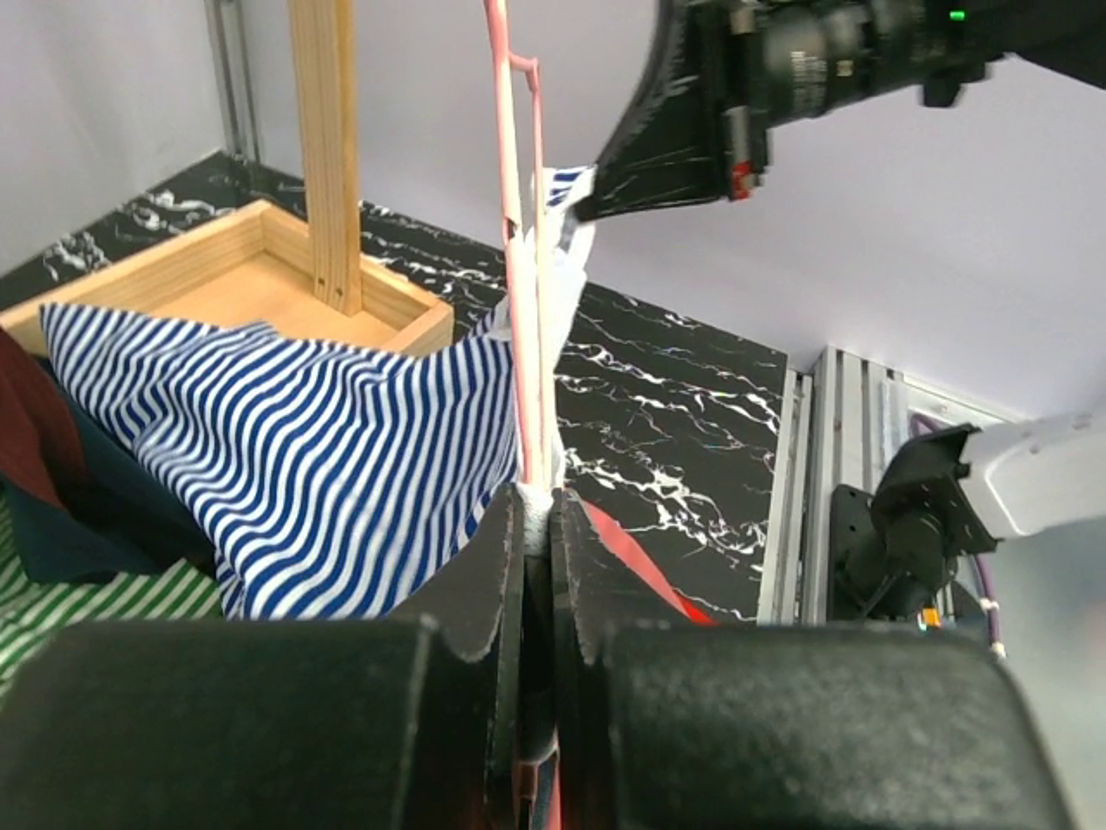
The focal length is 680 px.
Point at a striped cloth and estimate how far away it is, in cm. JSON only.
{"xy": [37, 612], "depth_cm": 35.4}
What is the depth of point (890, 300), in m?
0.701
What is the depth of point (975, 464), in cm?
41.7
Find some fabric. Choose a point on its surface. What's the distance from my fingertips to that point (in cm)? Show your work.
Where the fingertips would meet: at (546, 508), depth: about 14.9 cm
Fabric: at (94, 519), depth: about 29.7 cm
Ahead = object depth - fingertip depth = 29.7 - 14.9 = 14.8 cm
Right of the fingertips: about -20.4 cm
Down from the fingertips: about 2.5 cm
Distance = sqrt(ahead^2 + right^2 + down^2) = sqrt(14.8^2 + (-20.4)^2 + 2.5^2) = 25.3 cm
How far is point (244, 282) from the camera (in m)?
0.634
